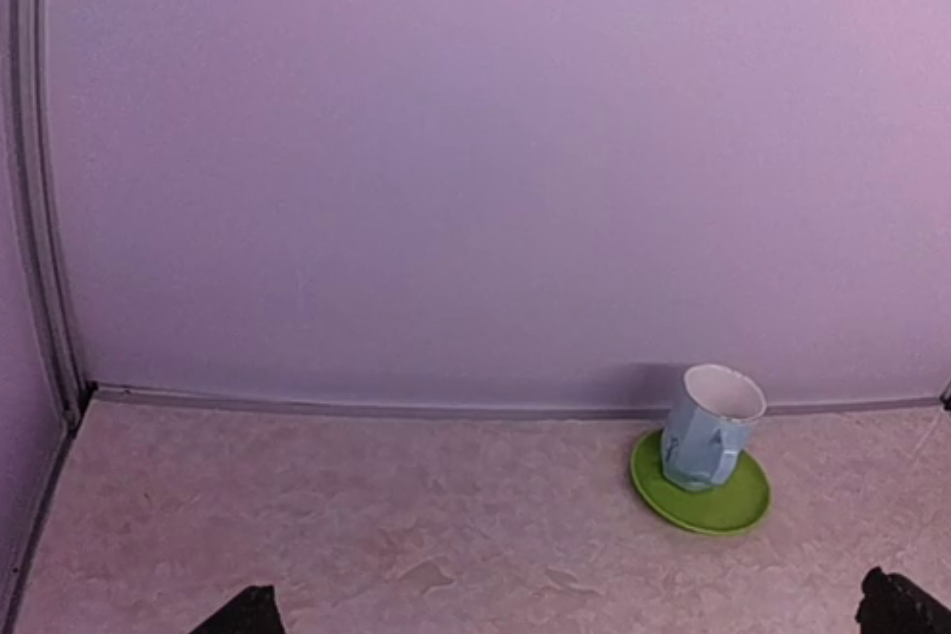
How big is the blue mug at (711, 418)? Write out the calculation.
Physical size ≈ 12.5 cm
Opposite edges: (678, 485), (735, 372)
Size in the image = √((735 − 678)² + (485 − 372)²) = 127 px
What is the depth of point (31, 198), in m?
0.455
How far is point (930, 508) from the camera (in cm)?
70.8
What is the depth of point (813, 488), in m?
0.703
